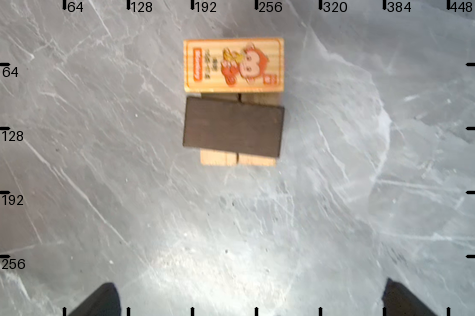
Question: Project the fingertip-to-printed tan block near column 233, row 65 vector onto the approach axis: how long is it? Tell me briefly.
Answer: Around 0.106 m forward.

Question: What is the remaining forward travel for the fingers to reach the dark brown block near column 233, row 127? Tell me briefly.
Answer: Estimated 0.093 m.

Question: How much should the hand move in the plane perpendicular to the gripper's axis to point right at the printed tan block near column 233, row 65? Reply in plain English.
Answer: 0.009 m to the left and 0.046 m up to line up with the printed tan block near column 233, row 65.

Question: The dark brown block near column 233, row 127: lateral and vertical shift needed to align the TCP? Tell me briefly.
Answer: You'd go 0.009 m to the left and 0.015 m up.

